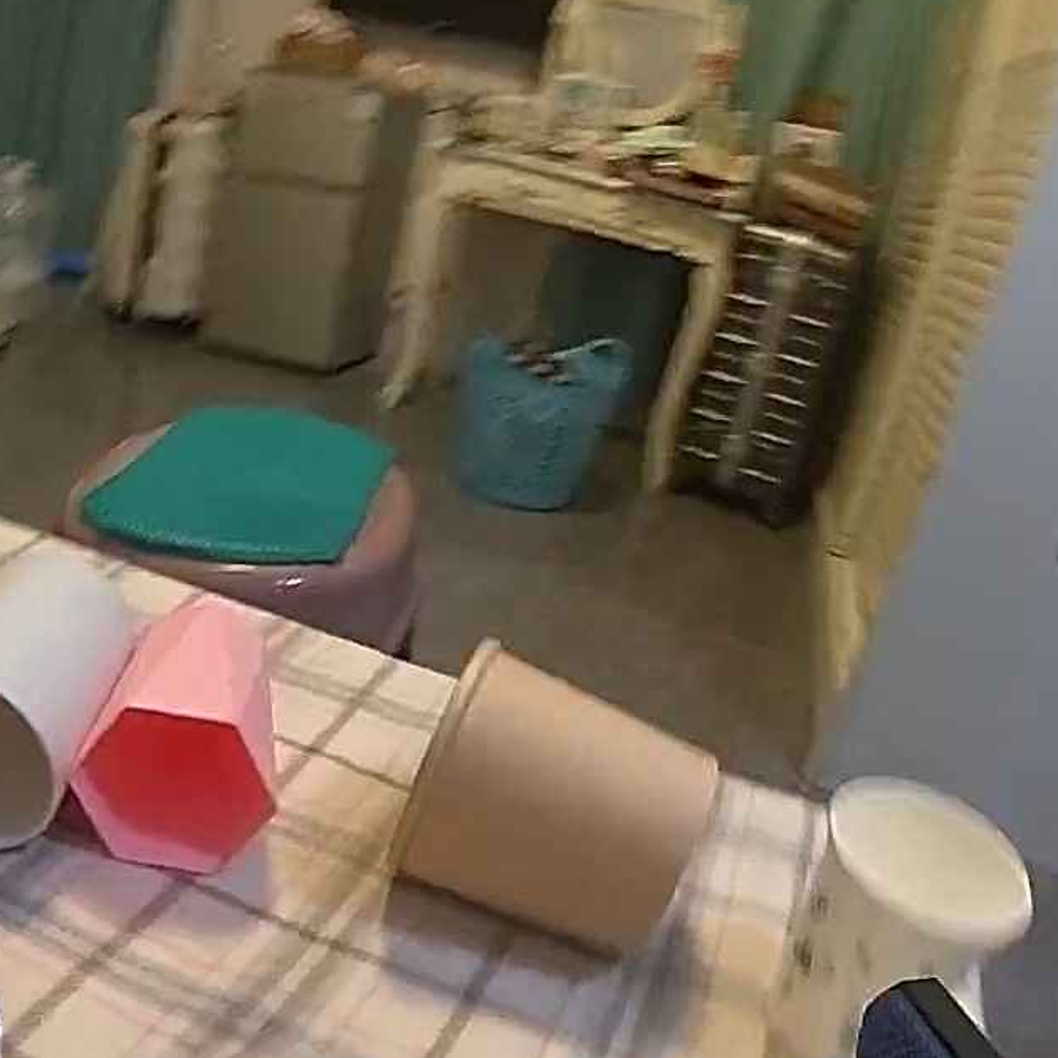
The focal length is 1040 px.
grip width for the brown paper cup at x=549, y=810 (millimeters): 88
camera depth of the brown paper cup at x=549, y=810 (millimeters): 312
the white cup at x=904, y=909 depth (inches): 10.6
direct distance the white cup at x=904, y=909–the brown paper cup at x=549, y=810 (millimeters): 111
